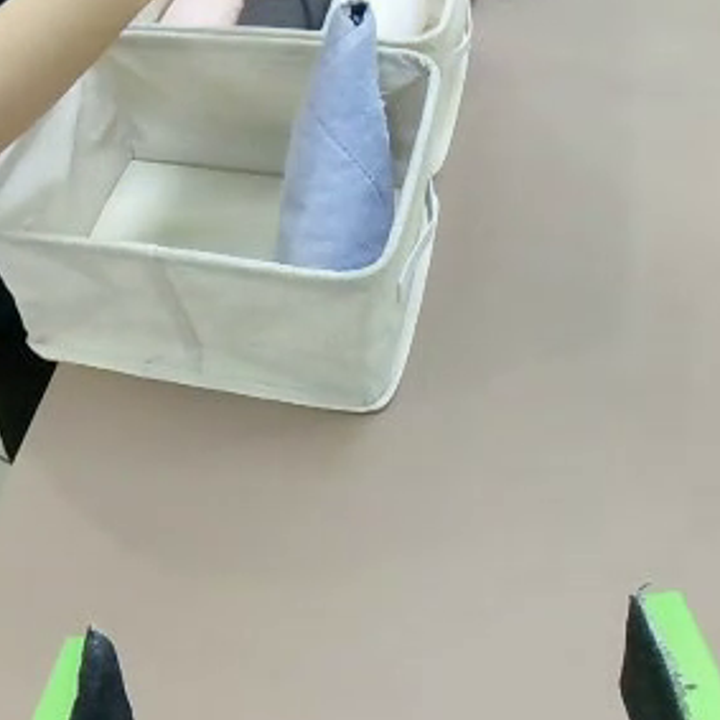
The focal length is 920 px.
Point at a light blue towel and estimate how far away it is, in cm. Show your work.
Position in the image: (339, 161)
Edge pixels: (294, 132), (387, 140)
Apparent size = √((387 - 294)² + (140 - 132)²) = 93 px
Actual size ≈ 6.3 cm
Depth = focal length × actual size / apparent size = 920 × 6.3 / 93 = 62.3 cm
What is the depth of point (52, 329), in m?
0.642
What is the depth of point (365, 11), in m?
0.565
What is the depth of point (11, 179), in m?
0.615
